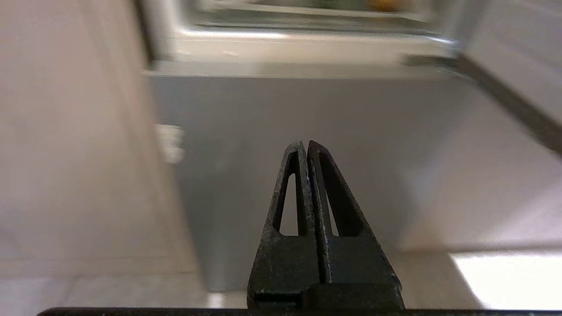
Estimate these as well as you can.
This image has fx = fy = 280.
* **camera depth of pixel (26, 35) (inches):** 20.5
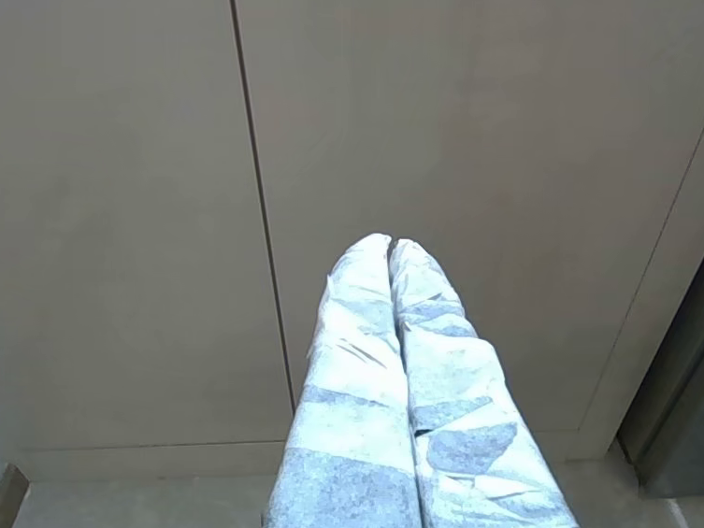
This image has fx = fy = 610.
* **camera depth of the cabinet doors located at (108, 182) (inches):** 26.5
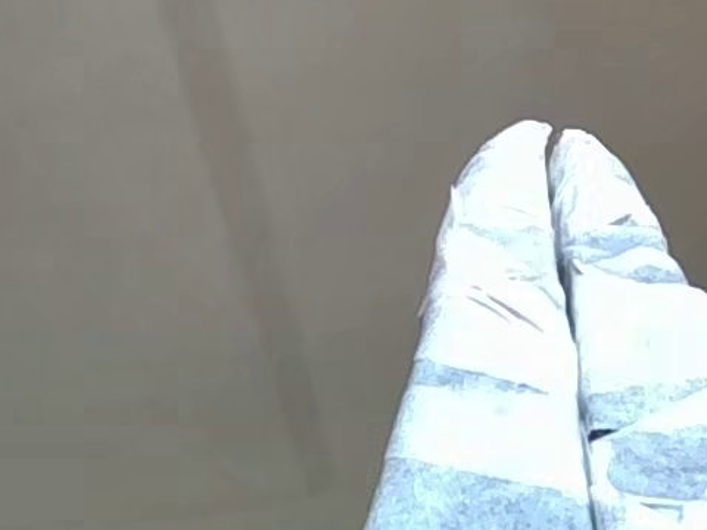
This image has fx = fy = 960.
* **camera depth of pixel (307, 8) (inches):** 24.4
